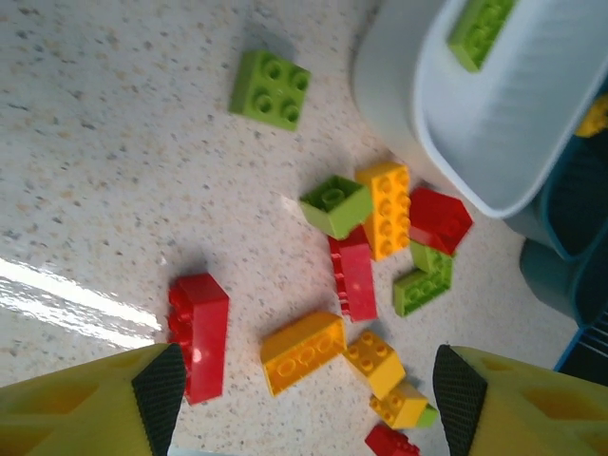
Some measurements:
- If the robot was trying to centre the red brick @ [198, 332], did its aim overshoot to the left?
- no
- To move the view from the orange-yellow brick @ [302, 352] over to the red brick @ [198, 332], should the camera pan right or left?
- left
